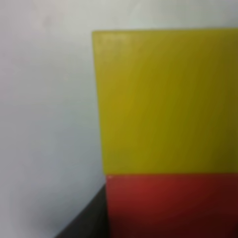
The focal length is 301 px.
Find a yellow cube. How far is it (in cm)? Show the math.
Position in the image: (170, 99)
Endpoints: (170, 30), (172, 173)
Size in the image = √((172 − 170)² + (173 − 30)²) = 143 px
Physical size ≈ 4.7 cm
Depth = focal length × physical size / size in the image = 301 × 4.7 / 143 = 9.9 cm
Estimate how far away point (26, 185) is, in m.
0.137
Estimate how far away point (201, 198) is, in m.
0.105
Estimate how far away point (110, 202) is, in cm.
10.6
